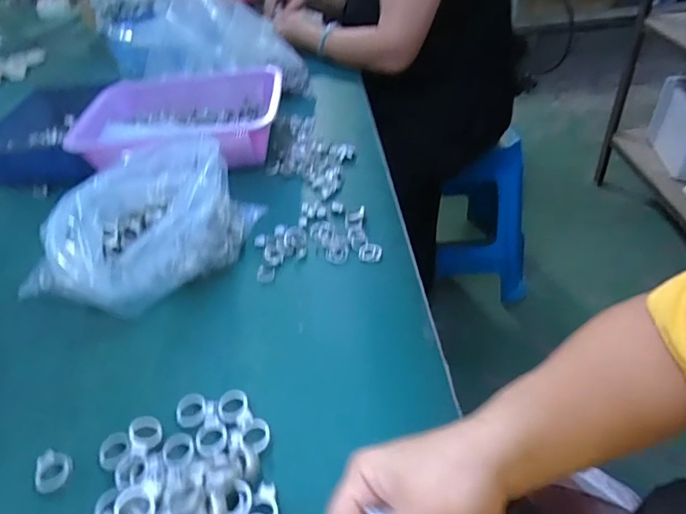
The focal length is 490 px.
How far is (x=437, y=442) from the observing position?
0.901 ft

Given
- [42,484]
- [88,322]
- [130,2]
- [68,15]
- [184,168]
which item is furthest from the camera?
[68,15]

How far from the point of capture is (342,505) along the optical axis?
0.268m

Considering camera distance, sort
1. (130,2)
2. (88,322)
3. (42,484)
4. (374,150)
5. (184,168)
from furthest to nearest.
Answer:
(130,2) > (374,150) > (184,168) > (88,322) > (42,484)

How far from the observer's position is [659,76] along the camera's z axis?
6.254ft

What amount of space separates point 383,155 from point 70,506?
21.99 inches

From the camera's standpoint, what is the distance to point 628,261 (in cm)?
146.1

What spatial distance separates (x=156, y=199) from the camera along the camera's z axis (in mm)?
576

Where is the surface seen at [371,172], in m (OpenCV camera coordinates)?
(0.040, -0.122, 0.699)

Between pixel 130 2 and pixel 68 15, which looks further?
pixel 68 15

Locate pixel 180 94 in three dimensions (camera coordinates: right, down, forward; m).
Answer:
(-0.283, -0.282, 0.848)

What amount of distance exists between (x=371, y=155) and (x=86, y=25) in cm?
118.7

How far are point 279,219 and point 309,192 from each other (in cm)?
7.7

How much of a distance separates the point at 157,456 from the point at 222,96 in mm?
660

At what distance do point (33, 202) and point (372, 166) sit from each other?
1.657ft

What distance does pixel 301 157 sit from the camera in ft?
2.422

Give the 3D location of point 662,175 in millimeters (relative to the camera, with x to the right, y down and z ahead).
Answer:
(919, -234, 1403)

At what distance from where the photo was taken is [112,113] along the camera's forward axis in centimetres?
80.4

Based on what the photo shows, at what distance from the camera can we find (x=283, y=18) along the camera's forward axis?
107.6 cm

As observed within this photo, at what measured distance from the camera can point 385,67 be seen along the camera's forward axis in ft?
3.228

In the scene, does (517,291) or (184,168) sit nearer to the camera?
(184,168)

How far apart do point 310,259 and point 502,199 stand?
85.2 cm

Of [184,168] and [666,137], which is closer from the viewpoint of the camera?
[184,168]
